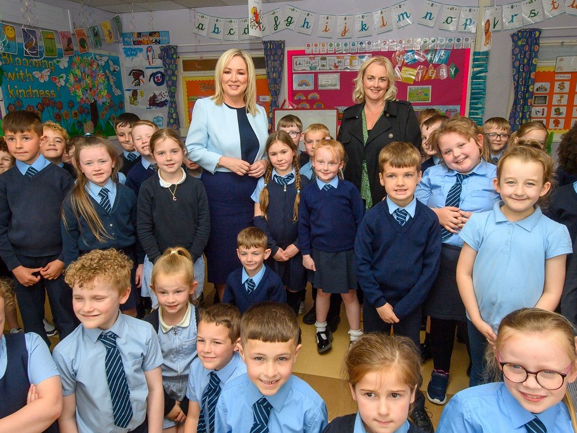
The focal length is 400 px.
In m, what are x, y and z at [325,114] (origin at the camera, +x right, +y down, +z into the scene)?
(0.48, -1.33, 5.21)

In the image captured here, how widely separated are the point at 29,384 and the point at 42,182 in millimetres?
1259

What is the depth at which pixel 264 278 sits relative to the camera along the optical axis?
2193 millimetres

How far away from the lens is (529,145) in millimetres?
1853

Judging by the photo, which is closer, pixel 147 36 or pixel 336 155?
pixel 336 155

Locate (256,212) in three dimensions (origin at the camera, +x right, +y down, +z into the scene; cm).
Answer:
(-19, -3, 244)

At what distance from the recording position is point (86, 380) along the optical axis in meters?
1.44

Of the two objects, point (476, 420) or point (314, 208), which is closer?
point (476, 420)

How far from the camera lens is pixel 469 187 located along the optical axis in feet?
6.10

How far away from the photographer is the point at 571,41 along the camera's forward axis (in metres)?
5.01

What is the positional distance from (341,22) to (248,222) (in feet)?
14.1

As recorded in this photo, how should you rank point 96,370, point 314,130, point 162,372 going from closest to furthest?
1. point 96,370
2. point 162,372
3. point 314,130

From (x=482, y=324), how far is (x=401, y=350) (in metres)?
0.69

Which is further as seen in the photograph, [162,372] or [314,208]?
[314,208]

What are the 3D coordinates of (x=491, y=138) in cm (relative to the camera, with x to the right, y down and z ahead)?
(153, -59, 301)

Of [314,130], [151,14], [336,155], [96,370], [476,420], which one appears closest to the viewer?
[476,420]

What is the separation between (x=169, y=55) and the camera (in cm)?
625

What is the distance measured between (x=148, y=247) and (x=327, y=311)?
1135 mm

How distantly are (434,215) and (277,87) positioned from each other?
4719mm

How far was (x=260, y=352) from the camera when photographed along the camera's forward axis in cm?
124

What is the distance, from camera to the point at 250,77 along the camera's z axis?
7.63 ft

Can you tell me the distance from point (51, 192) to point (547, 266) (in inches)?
94.2

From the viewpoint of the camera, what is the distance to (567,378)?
98 cm
